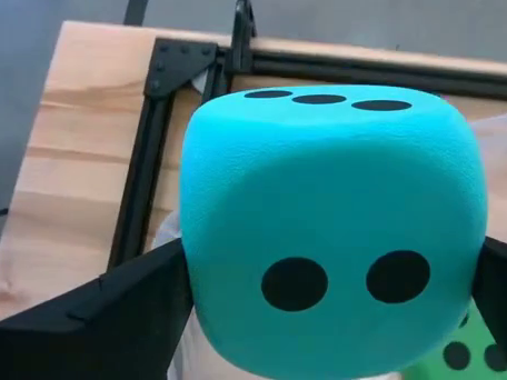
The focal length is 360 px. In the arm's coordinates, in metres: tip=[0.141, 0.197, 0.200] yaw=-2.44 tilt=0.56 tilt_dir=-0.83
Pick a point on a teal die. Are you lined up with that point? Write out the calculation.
Teal die: pixel (334, 183)
Spot straight below the gripper: (334, 245)
Gap right in the picture: about -0.002 m
Gap up in the picture: about 0.012 m
Picture right, in the arm's axes = (cos(yaw), sin(yaw)) = (cos(-2.44), sin(-2.44)) = (-0.764, -0.645)
Picture up, in the arm's axes = (-sin(yaw), cos(yaw)) = (0.645, -0.764)
Move = gap right * picture right + gap up * picture up = -0.002 * (-0.764, -0.645) + 0.012 * (0.645, -0.764) = (0.009, -0.008) m
Target = tip + move = (0.141, 0.197) + (0.009, -0.008) = (0.150, 0.189) m
Distance to move = sqrt(0.009^2 + (-0.008)^2) = 0.012 m
Lined up (within 0.02 m)? 0.012 < 0.02, so yes
